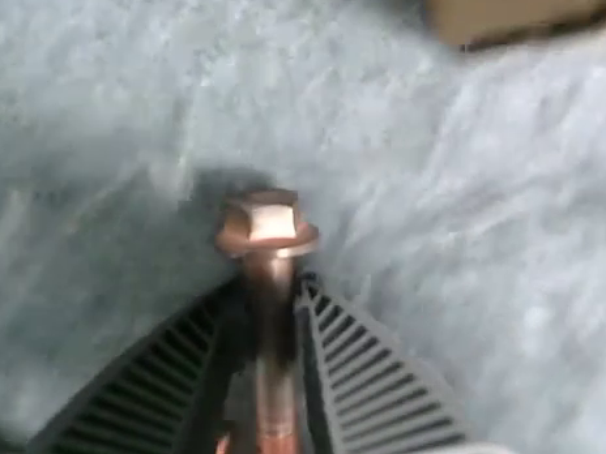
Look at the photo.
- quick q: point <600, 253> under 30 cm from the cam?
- Yes
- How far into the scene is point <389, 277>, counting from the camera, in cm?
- 11.4 cm
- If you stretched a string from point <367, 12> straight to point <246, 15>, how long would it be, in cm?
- 2.1 cm
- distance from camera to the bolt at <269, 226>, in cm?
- 10.4 cm
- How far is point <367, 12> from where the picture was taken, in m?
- 0.103 m
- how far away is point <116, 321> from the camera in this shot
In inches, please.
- 4.3 in
